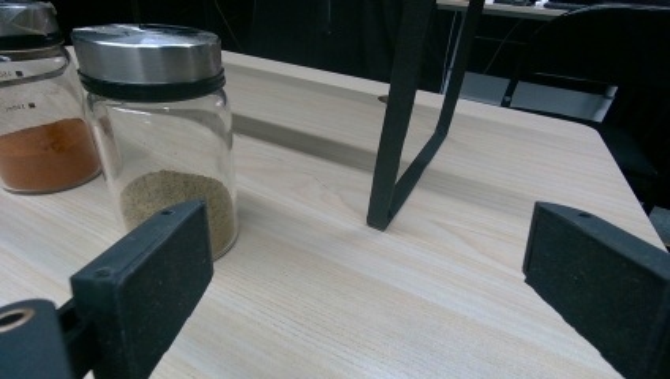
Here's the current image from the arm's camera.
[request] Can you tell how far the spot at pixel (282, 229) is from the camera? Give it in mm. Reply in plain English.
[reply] The range from the camera to the spot at pixel (282, 229) is 133 mm.
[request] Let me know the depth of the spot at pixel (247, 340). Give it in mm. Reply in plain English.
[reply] The spot at pixel (247, 340) is at a depth of 91 mm.
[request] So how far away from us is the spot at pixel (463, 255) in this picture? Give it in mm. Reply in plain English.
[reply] The picture puts the spot at pixel (463, 255) at a depth of 128 mm.
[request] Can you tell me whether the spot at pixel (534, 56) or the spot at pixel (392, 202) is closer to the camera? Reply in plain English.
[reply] Looking at the spot at pixel (534, 56) and the spot at pixel (392, 202), the camera sits closer to the spot at pixel (392, 202).
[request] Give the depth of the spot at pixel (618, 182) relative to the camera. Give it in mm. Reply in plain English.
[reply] In this image, the depth of the spot at pixel (618, 182) is roughly 196 mm.
